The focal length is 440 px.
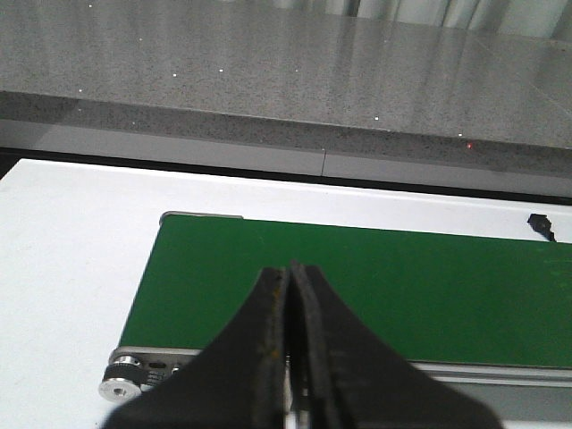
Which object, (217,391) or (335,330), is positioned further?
(335,330)

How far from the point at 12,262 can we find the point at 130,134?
0.705 feet

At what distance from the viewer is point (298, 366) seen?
0.111 meters

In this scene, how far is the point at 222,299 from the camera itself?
34.9 centimetres

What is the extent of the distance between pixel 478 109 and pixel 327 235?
38.2 centimetres

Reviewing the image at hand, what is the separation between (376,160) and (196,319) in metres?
0.368

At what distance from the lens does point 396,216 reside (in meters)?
0.581

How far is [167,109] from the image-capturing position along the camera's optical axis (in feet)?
1.840

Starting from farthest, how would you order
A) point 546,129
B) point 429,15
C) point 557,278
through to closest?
1. point 429,15
2. point 546,129
3. point 557,278

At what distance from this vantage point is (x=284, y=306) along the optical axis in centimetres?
9.8

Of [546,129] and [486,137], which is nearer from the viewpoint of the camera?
[486,137]

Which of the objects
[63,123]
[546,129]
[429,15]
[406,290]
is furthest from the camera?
[429,15]

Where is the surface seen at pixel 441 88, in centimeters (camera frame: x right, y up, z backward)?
(25.6, 17.6, -72.7)

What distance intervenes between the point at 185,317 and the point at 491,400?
248 mm

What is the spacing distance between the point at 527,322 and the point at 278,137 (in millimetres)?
353

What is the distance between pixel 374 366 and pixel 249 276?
12.15 inches

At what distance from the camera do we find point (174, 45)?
2.514 ft

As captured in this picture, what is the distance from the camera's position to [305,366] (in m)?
0.093

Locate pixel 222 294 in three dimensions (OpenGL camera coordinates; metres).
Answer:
(-0.051, -0.080, -0.353)

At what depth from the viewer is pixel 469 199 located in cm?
63.4

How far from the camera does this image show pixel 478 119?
2.070 ft

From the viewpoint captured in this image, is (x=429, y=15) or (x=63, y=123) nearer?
(x=63, y=123)

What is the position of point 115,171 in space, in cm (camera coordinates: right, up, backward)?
(-23.3, 3.2, -60.1)
